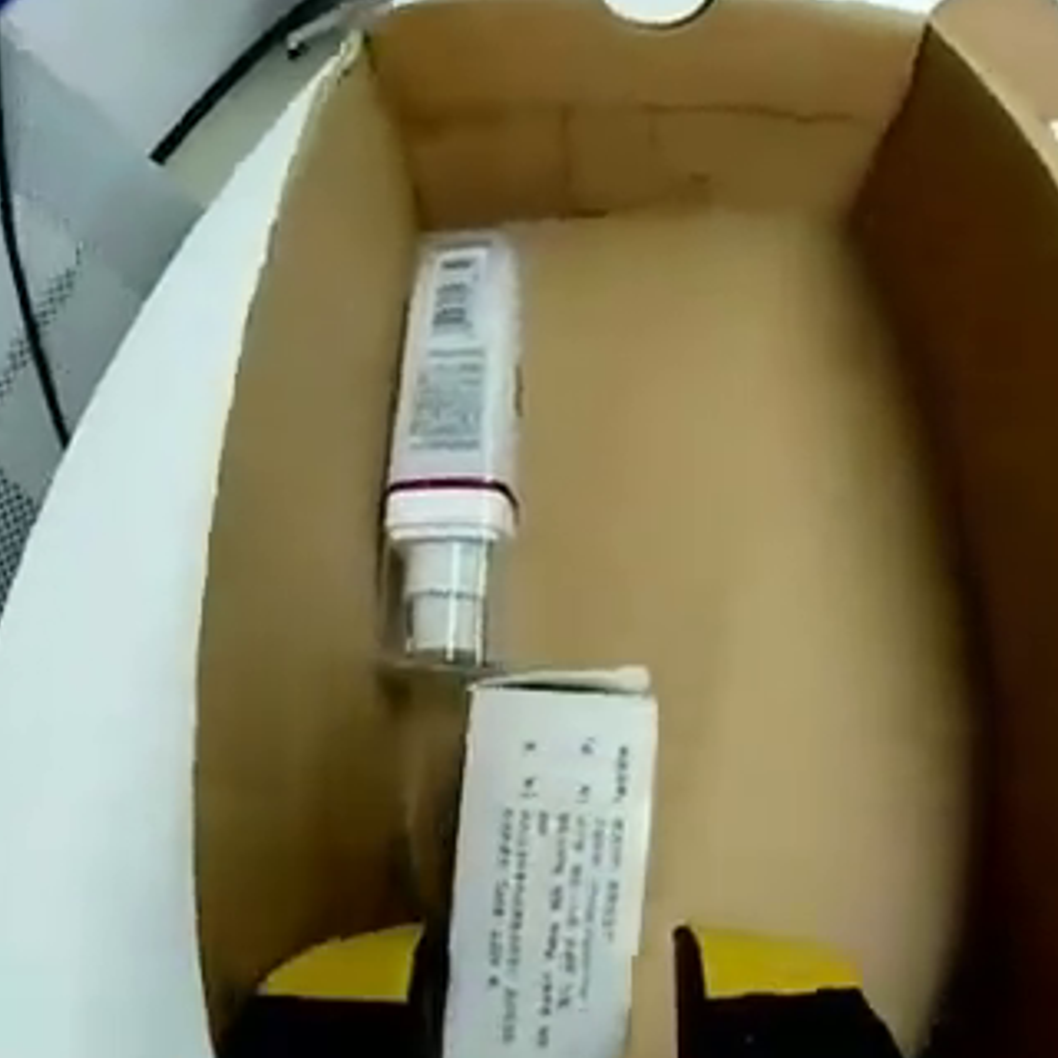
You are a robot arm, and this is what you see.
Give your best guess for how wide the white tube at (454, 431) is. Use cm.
Approximately 2.7 centimeters.

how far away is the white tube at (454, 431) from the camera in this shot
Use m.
Looks like 0.147 meters.

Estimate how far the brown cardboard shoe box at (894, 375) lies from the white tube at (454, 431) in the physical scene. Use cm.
approx 12.5 centimeters

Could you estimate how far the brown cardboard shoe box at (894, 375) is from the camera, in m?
0.173 meters, roughly.

